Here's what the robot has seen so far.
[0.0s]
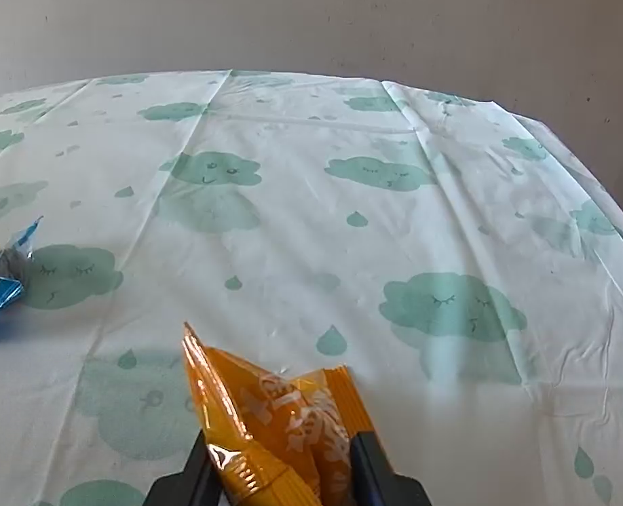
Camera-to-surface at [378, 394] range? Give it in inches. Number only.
5

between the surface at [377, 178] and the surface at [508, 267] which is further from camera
surface at [377, 178]

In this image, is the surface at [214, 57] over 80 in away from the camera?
No

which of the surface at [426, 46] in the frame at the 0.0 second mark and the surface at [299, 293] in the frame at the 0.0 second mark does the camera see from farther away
surface at [426, 46] in the frame at the 0.0 second mark

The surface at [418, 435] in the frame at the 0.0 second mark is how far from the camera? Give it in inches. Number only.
5

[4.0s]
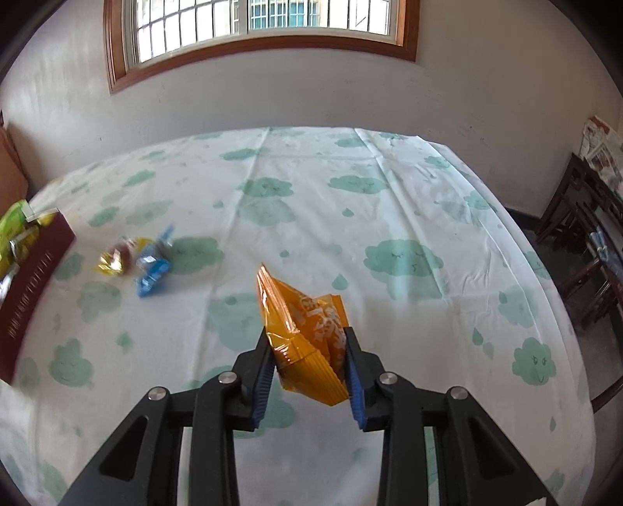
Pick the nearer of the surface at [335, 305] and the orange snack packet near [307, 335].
orange snack packet near [307, 335]

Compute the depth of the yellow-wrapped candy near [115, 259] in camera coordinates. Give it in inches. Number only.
6

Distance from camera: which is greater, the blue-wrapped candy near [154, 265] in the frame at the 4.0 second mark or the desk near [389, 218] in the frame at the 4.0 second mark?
desk

